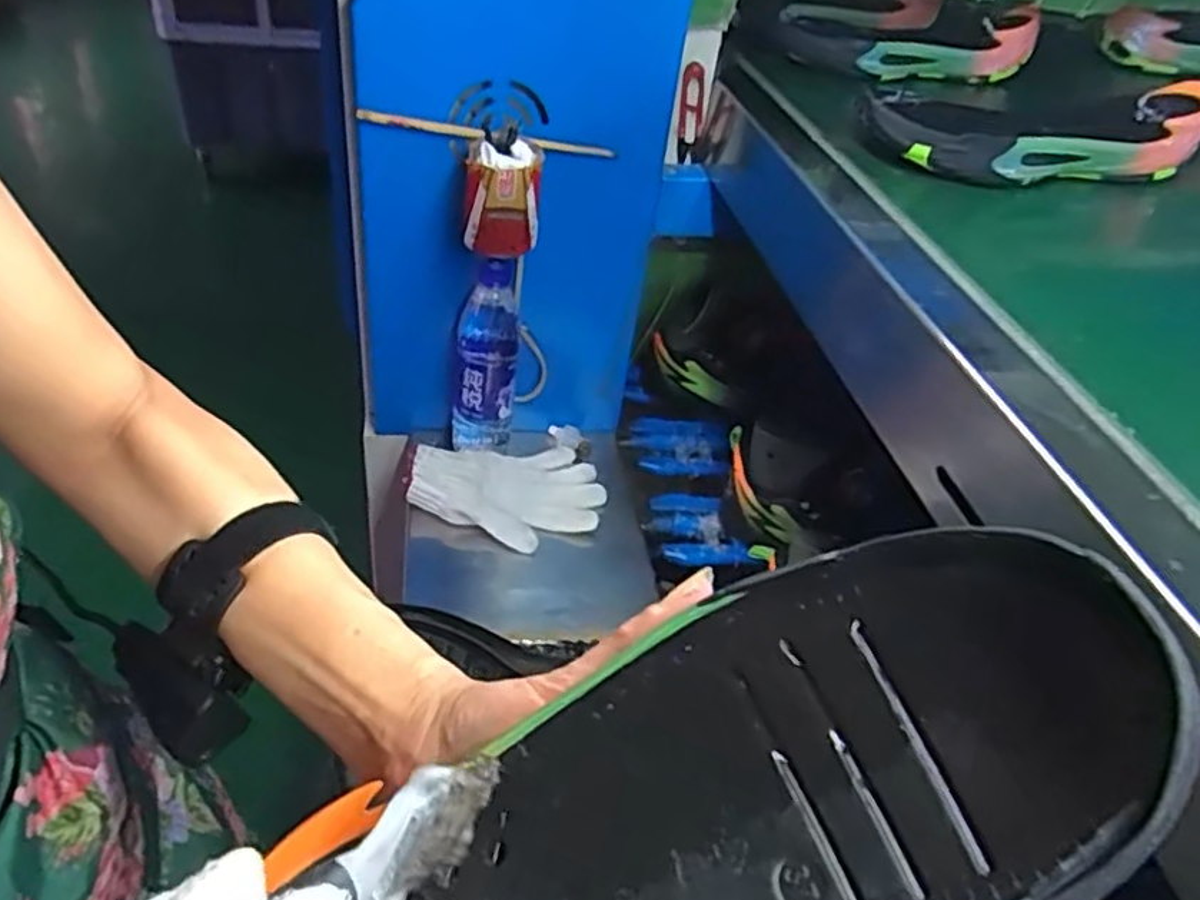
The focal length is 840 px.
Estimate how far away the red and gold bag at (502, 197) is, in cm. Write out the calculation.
Opposite edges: (515, 138), (508, 258)
True span ≈ 10.6 cm
Apparent span = √((515 - 508)² + (258 - 138)²) = 120 px
Distance from the camera = focal length · true span / apparent span = 840 · 10.6 / 120 = 74.2 cm
